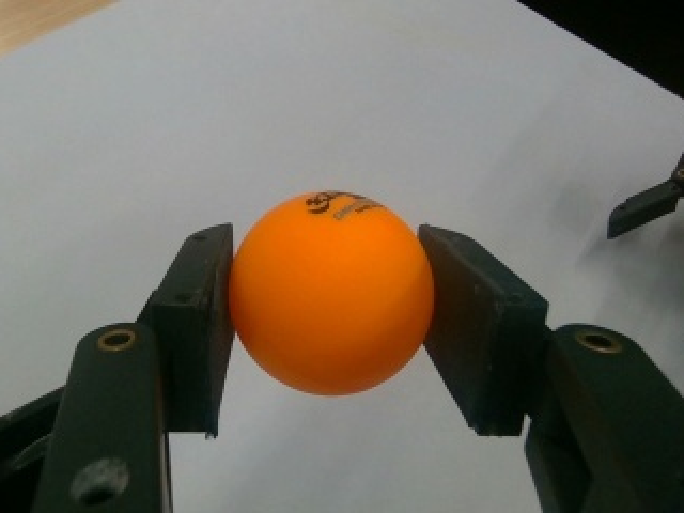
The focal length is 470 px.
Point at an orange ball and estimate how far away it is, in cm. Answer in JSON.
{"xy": [332, 291], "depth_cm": 8.2}
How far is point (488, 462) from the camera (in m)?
0.224
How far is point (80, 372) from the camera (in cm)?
6.5
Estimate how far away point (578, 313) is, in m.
0.277
